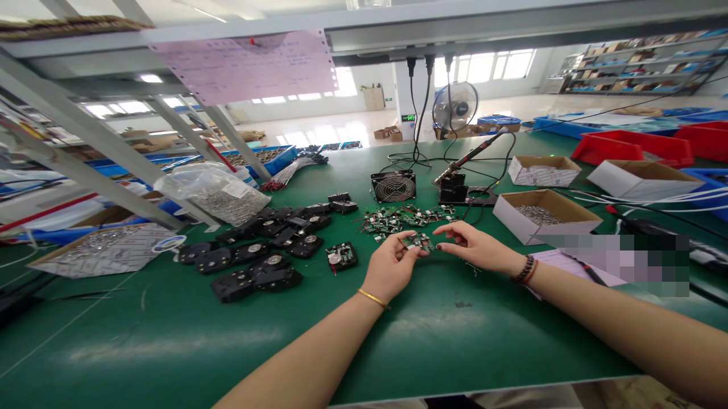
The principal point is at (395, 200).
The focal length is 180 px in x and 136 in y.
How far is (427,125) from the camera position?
3.265m

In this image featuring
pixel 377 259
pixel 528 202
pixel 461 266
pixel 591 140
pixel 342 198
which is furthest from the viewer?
pixel 591 140

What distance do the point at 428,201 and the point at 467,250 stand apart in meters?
0.339

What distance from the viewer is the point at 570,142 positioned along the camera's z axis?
95.5 cm

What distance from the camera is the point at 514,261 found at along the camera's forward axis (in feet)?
0.842

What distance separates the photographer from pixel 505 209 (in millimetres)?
411

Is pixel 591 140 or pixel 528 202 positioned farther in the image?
pixel 591 140

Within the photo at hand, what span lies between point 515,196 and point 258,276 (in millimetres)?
566

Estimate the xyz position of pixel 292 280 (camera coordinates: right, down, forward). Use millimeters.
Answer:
(-184, 189, 327)

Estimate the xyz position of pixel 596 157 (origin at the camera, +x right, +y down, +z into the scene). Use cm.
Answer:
(70.2, -20.3, 63.9)

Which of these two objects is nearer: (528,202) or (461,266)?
(461,266)

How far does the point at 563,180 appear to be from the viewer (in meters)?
0.534

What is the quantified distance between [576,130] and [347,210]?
3.977 ft

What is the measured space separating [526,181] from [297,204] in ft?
2.407

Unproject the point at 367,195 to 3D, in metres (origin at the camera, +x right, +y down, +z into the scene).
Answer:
(-0.097, -0.026, 0.619)

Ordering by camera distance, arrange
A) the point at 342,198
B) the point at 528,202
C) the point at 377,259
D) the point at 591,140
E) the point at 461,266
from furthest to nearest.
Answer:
the point at 591,140 → the point at 342,198 → the point at 528,202 → the point at 461,266 → the point at 377,259

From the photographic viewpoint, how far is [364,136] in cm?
761.9

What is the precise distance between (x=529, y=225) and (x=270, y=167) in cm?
96.0

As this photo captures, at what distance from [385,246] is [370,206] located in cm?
23.4

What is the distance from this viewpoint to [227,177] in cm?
50.3

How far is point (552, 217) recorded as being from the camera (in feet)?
1.393

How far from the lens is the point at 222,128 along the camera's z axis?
601 millimetres
